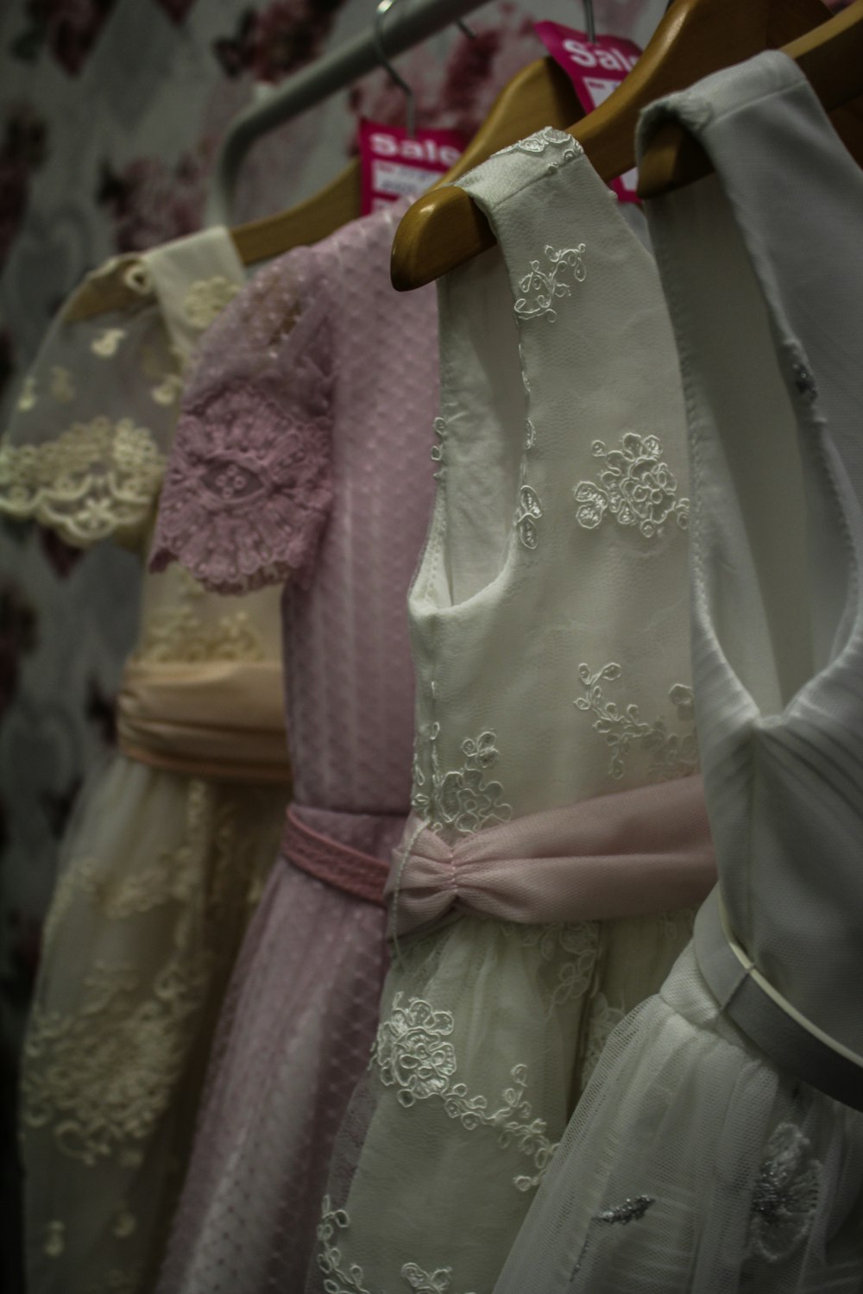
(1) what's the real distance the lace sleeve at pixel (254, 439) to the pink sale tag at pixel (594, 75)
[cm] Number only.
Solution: 22.2
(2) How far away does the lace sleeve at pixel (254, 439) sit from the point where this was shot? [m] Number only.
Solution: 0.802
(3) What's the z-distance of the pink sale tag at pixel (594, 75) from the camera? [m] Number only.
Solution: 0.747
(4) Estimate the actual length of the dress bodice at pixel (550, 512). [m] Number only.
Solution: 0.266
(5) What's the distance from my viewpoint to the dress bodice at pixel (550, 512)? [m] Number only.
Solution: 0.668
